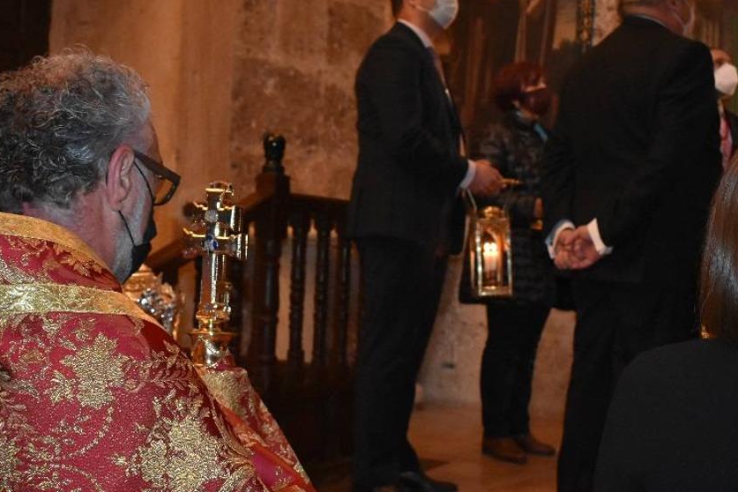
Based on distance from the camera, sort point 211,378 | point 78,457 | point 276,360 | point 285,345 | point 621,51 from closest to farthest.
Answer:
point 78,457 → point 211,378 → point 621,51 → point 276,360 → point 285,345

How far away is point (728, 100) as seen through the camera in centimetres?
595

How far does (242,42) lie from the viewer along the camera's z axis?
577 centimetres

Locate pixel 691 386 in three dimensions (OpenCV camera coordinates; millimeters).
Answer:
(411, 179, 1345)

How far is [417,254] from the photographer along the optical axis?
3.63 m

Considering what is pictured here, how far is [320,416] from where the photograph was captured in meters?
4.55

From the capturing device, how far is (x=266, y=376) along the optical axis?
14.0ft

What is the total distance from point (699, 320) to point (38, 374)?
908 mm

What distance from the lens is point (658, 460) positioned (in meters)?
1.35

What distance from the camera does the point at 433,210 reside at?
366cm

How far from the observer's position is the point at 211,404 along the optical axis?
4.59 feet

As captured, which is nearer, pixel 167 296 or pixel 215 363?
pixel 215 363

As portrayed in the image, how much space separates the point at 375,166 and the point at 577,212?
758mm

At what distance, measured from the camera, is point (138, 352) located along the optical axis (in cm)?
136

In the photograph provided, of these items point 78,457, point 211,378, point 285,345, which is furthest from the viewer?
point 285,345

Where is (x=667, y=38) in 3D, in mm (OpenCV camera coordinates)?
(869, -604, 3074)

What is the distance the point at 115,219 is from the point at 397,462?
7.45ft

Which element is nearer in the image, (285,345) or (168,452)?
(168,452)

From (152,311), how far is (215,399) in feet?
6.19

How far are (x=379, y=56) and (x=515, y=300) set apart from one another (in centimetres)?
125

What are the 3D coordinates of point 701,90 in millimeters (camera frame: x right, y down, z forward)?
(948, -444, 3016)

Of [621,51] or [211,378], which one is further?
[621,51]

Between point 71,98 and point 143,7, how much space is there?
3959mm
